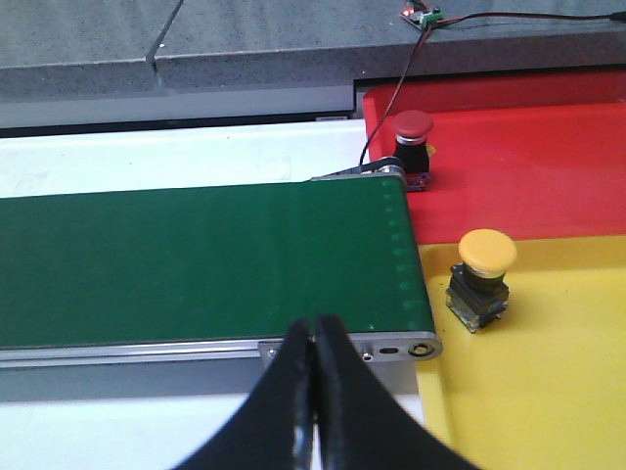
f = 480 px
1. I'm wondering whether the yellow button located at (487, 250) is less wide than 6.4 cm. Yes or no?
yes
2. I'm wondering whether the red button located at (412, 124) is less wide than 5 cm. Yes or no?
yes
